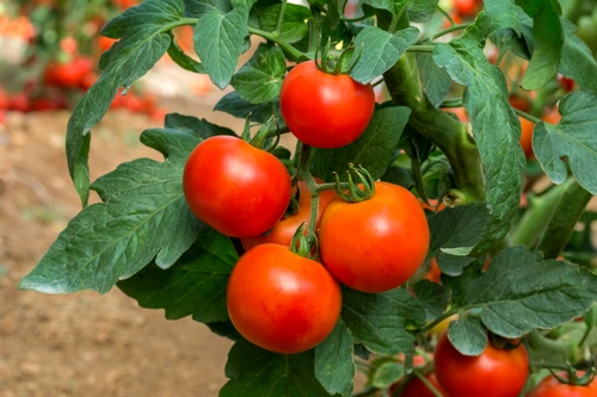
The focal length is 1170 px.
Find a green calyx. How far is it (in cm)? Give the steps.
Pixel: (356, 187)
Edge pixels: (336, 192), (374, 180)
Span in the image = √((374 − 336)² + (192 − 180)²) = 40 px
True span ≈ 2.5 cm
Distance = focal length × true span ÷ span in the image = 1170 × 2.5 ÷ 40 = 73.1 cm
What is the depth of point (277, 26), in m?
0.77
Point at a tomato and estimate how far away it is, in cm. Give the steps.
Pixel: (282, 299)
Edge pixels: (232, 272), (333, 328)
Span in the image = √((333 − 232)² + (328 − 272)²) = 115 px
True span ≈ 7.1 cm
Distance = focal length × true span ÷ span in the image = 1170 × 7.1 ÷ 115 = 72.2 cm
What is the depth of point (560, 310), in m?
0.83
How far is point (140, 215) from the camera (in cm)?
77.0
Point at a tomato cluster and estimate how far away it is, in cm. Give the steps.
Pixel: (274, 224)
Edge pixels: (300, 64), (307, 348)
Span in the image = √((307 − 300)² + (348 − 64)²) = 284 px
True span ≈ 17.5 cm
Distance = focal length × true span ÷ span in the image = 1170 × 17.5 ÷ 284 = 72.1 cm
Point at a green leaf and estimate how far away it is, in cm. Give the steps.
Pixel: (488, 129)
Edge pixels: (467, 29), (510, 227)
Span in the image = √((510 − 467)² + (227 − 29)²) = 203 px
True span ≈ 12.0 cm
Distance = focal length × true span ÷ span in the image = 1170 × 12.0 ÷ 203 = 69.2 cm
